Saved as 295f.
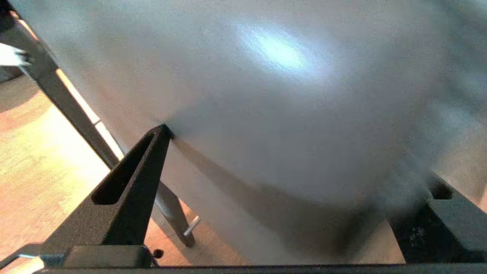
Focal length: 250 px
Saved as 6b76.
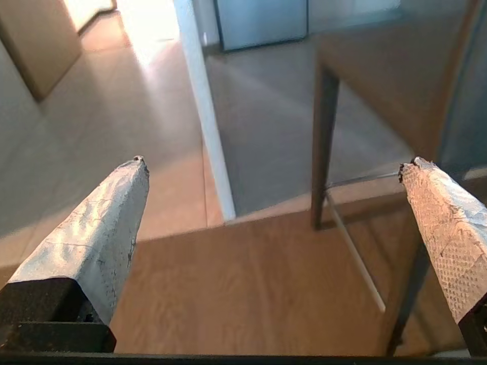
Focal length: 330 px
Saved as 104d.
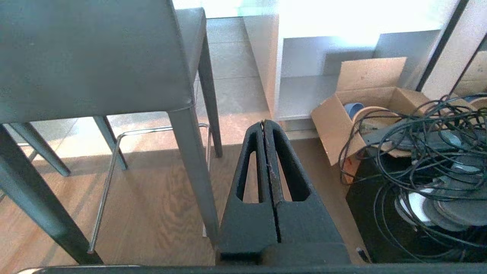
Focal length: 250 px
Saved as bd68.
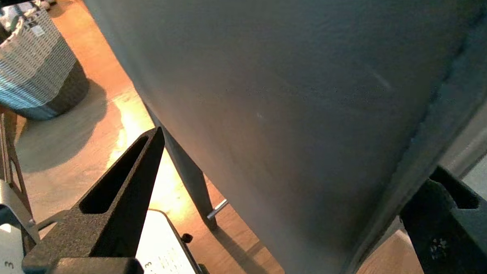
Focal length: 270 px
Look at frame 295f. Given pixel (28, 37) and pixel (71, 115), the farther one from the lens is pixel (71, 115).
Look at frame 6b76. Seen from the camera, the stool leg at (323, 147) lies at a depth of 78.4 cm.
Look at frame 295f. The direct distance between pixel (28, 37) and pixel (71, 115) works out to 18.1 cm.
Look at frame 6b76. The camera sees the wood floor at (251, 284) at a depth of 87.7 cm.
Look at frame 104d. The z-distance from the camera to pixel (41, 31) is 26.6 cm.
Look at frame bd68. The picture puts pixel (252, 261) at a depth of 70.8 cm.
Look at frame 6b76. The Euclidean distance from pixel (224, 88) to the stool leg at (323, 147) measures 118.1 cm.
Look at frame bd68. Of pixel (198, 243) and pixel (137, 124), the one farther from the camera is pixel (137, 124).
